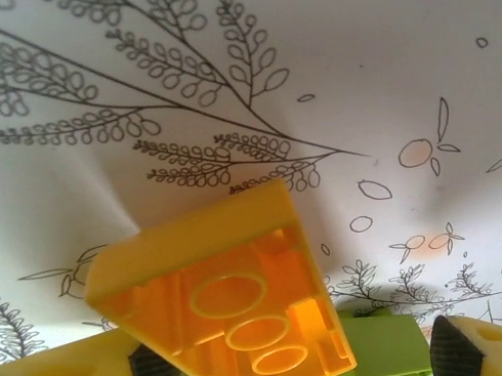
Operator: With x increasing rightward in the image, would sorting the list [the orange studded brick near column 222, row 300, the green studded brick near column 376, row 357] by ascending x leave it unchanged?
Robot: yes
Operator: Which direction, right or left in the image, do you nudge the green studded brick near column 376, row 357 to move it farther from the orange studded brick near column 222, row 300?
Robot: right
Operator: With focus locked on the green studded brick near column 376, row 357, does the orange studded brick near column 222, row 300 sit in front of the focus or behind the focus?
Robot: in front of the focus
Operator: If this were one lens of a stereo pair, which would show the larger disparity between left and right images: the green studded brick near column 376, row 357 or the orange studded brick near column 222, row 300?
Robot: the orange studded brick
